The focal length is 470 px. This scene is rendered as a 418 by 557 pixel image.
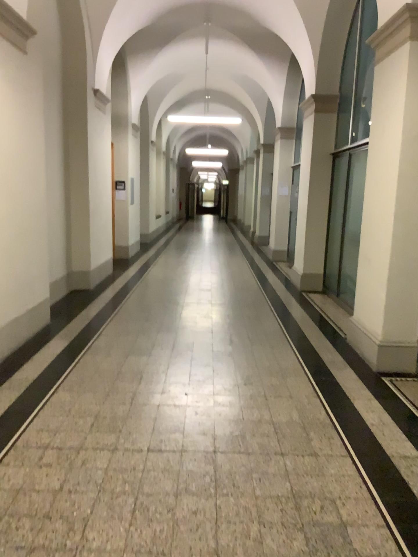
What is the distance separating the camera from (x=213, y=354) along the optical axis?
4.49 metres

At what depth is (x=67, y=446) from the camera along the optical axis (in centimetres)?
281

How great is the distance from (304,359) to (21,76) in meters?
3.75

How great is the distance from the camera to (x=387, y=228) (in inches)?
159

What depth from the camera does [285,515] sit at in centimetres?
226

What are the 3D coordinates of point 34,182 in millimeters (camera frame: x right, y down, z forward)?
(-1728, -894, 4660)

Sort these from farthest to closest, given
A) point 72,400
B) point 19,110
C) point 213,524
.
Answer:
1. point 19,110
2. point 72,400
3. point 213,524

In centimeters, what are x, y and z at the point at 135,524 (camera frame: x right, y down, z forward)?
(-34, 117, 216)

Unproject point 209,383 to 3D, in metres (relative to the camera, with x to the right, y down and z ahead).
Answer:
(0.01, 0.90, 3.80)

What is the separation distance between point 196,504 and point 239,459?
0.49 metres

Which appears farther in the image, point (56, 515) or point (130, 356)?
point (130, 356)

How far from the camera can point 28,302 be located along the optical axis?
4.64 meters

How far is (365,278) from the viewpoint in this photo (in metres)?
4.45

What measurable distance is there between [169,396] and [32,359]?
1404 millimetres

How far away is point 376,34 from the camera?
4016 mm

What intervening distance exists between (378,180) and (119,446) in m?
3.11

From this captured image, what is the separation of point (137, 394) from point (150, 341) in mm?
1278

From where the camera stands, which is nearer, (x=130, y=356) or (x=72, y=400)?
(x=72, y=400)

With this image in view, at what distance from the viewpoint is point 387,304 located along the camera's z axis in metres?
4.04

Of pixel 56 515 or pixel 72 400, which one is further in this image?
pixel 72 400

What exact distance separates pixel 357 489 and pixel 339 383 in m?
1.47

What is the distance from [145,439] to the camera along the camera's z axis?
2.92 metres

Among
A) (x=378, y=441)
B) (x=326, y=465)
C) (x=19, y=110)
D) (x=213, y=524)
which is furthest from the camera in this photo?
(x=19, y=110)
